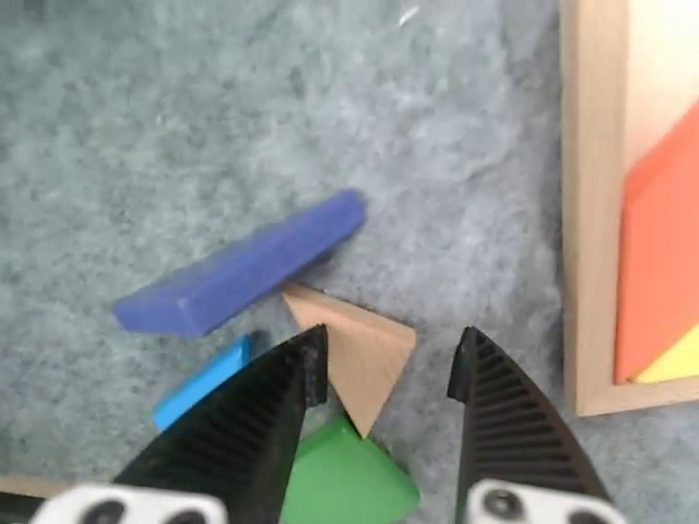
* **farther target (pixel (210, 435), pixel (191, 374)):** pixel (191, 374)
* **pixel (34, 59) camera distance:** 10.1 cm
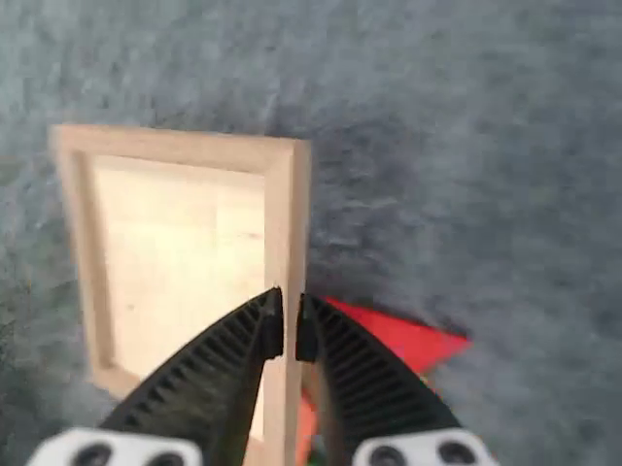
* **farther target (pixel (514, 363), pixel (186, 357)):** pixel (514, 363)
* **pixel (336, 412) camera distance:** 8.4 cm
